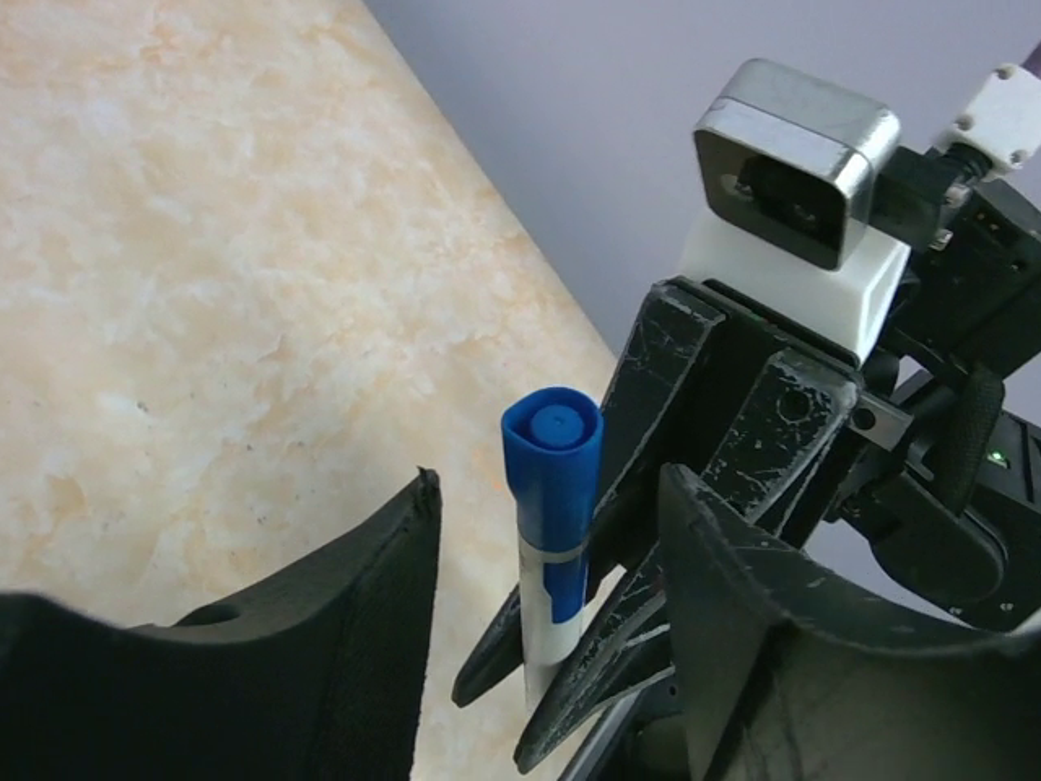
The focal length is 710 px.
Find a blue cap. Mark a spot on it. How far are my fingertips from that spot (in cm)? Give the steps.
Where the fingertips would meet: pixel (554, 482), depth ≈ 14.9 cm
Blue cap: pixel (550, 423), depth ≈ 11.9 cm
Ahead = object depth - fingertip depth = 11.9 - 14.9 = -3.0 cm
Right of the fingertips ≈ -0.1 cm
Down from the fingertips ≈ -1.4 cm
Total distance = sqrt(ahead^2 + right^2 + down^2) = sqrt((-3.0)^2 + (-0.1)^2 + (-1.4)^2) = 3.3 cm
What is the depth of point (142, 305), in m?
0.38
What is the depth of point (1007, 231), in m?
0.21
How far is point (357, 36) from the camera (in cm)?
61.9
